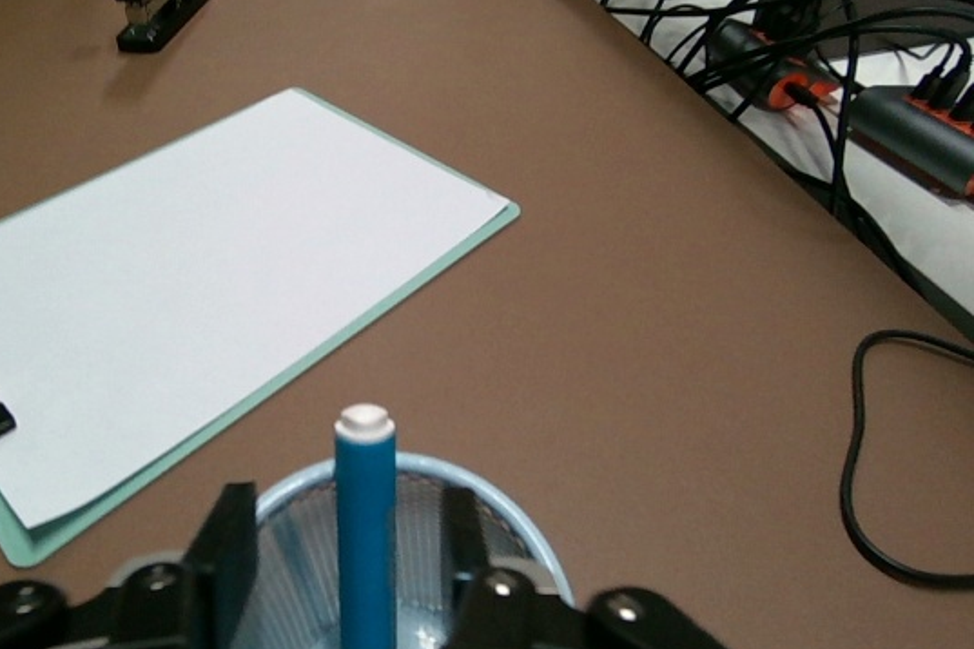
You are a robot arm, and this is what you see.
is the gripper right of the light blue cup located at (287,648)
Yes.
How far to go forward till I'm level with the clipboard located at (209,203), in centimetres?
27.8 cm.
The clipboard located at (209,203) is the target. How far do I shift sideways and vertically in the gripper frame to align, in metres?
Left 0.102 m; up 0.070 m.
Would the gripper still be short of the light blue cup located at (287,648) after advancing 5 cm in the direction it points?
No.
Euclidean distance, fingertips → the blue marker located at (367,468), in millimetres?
14 mm.
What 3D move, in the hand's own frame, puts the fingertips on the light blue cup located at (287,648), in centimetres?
Left 2.0 cm; down 5.0 cm; forward 2.7 cm.
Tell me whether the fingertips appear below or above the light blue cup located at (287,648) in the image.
Above.
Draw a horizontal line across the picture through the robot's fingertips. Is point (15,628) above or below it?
Below.
